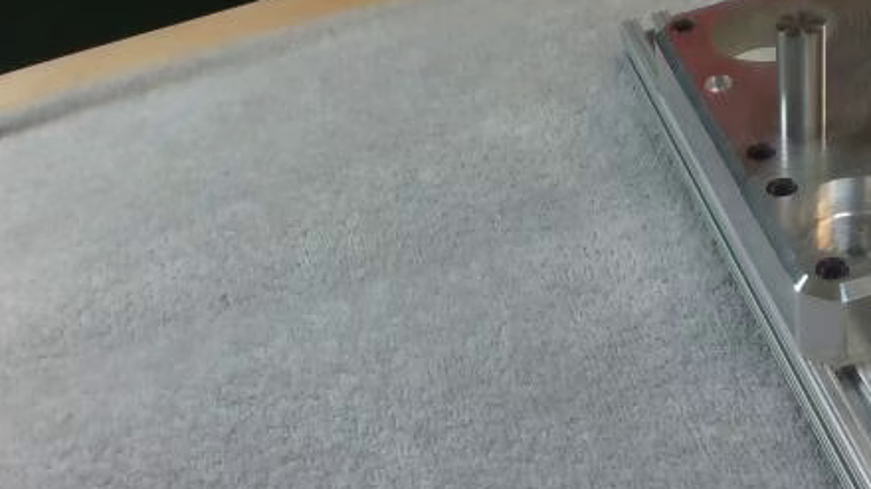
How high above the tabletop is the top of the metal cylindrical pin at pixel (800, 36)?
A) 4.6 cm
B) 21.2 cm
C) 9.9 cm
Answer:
C
